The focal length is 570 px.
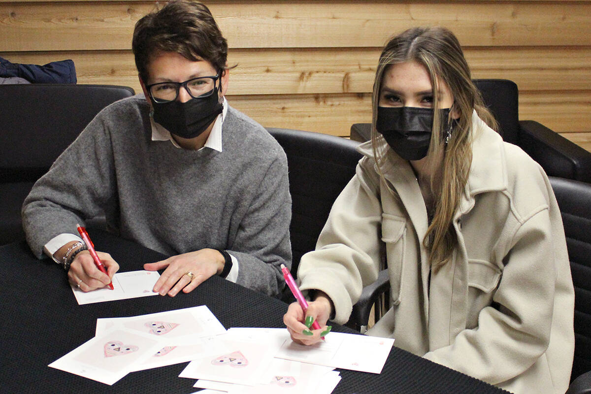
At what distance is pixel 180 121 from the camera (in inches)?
61.8

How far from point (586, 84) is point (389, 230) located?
3.04 m

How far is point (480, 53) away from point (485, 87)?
0.56 meters

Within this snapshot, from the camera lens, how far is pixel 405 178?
1.37 metres

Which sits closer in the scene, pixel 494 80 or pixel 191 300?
pixel 191 300

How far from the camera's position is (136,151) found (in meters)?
1.75

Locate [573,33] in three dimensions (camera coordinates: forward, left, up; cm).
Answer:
(365, -177, 104)

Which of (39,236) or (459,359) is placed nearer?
(459,359)

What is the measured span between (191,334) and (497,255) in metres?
0.67

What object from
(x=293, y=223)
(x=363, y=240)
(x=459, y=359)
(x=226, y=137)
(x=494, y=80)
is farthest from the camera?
(x=494, y=80)

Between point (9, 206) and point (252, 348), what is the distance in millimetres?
1901

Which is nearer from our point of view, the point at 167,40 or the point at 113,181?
the point at 167,40

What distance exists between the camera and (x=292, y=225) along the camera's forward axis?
6.70 feet

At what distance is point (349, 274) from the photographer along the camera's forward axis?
1367 millimetres

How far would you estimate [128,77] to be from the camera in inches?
131

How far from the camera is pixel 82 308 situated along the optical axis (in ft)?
4.15

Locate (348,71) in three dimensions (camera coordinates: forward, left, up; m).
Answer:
(3.52, -0.33, 0.77)

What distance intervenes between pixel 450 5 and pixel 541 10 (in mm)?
606

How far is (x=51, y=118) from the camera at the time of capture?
282 cm

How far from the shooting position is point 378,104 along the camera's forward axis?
1.35m

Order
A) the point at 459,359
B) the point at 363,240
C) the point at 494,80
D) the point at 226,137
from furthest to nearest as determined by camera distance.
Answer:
the point at 494,80 > the point at 226,137 > the point at 363,240 > the point at 459,359

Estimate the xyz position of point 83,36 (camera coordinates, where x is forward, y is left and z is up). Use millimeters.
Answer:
(3223, 1193, 902)

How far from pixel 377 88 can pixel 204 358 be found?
71 cm
